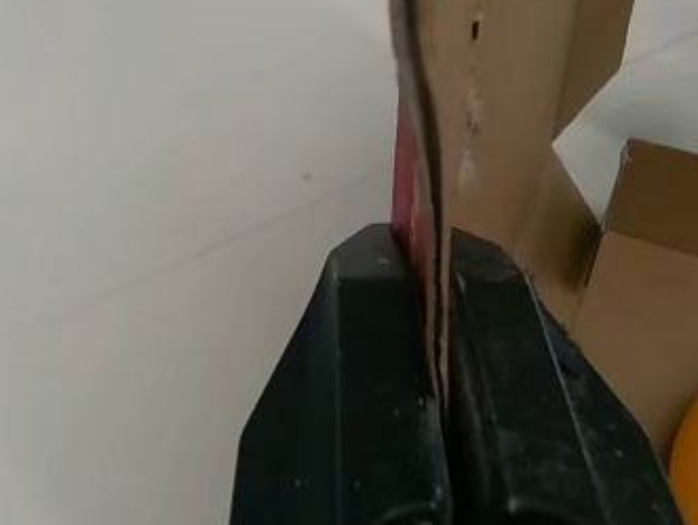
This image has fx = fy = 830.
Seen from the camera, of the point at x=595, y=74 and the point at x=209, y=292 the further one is the point at x=209, y=292.
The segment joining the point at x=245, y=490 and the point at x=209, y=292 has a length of 26.5 centimetres.
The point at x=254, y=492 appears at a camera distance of 6.4 centimetres.
